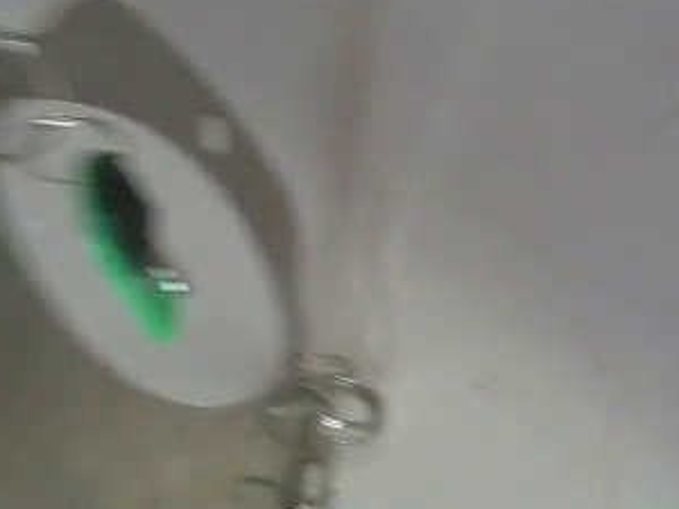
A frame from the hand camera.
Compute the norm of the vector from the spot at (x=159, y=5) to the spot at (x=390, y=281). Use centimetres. Approximately 19.0 cm
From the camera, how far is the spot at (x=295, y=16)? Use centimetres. Approximately 36.2 cm
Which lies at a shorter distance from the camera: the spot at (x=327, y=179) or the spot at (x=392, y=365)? The spot at (x=392, y=365)
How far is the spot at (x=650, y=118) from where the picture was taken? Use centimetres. Approximately 27.9 cm
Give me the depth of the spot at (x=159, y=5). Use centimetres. Approximately 39.7 cm
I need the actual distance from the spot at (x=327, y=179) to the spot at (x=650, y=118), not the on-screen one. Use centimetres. Approximately 10.8 cm
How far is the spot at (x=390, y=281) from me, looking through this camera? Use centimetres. Approximately 28.2 cm
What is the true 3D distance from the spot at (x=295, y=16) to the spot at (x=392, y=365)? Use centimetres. Approximately 16.3 cm
